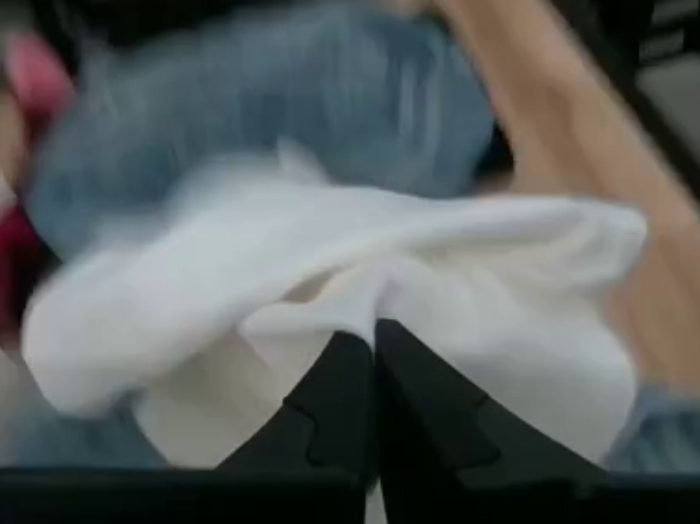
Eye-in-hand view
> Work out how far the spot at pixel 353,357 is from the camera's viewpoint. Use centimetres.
About 8.7 cm.
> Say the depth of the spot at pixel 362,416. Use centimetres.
About 7.0 cm from the camera.
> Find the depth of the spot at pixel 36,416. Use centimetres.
About 22.5 cm from the camera.
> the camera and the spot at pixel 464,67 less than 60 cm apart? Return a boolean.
true
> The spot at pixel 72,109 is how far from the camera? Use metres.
0.325 m or so.
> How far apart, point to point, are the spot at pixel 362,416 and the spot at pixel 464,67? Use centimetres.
About 34.4 cm.
